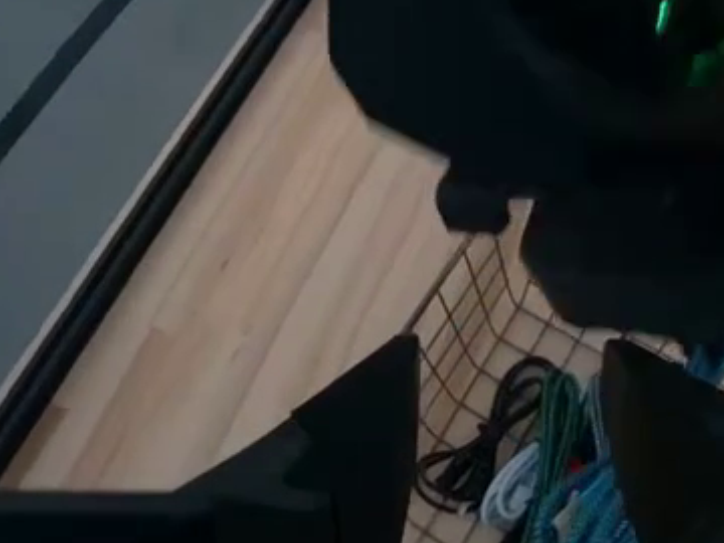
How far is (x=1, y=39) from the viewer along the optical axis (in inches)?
72.83

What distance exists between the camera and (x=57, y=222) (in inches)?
62.79

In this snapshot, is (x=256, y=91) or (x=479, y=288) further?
(x=256, y=91)

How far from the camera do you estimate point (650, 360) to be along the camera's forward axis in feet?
0.294

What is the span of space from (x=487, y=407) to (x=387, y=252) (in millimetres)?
144

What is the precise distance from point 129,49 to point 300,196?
4.683 feet

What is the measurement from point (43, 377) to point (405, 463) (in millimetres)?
486

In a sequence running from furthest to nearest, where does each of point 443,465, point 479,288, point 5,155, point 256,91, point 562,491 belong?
point 5,155 → point 256,91 → point 479,288 → point 443,465 → point 562,491

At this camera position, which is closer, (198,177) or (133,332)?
(133,332)

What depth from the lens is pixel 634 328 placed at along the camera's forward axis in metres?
0.161

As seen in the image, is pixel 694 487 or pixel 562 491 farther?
pixel 562 491

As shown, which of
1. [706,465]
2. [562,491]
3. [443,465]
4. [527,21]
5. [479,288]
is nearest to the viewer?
[706,465]

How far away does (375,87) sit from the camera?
12.2 centimetres

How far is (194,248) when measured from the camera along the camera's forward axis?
0.546 m

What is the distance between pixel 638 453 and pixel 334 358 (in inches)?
16.24

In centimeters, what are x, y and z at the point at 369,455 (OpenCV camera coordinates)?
(0.1, 1.9, 6.9)

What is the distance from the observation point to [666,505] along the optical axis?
78 mm

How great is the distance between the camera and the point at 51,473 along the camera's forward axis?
0.493m

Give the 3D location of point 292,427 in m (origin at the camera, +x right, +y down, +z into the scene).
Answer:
(-0.007, 0.018, 0.076)

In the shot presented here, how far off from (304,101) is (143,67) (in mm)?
1305

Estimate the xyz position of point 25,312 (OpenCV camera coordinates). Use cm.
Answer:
(-71.2, 8.8, 151.7)

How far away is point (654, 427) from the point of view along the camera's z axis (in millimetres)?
80

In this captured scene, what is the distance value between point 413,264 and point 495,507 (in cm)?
19.1
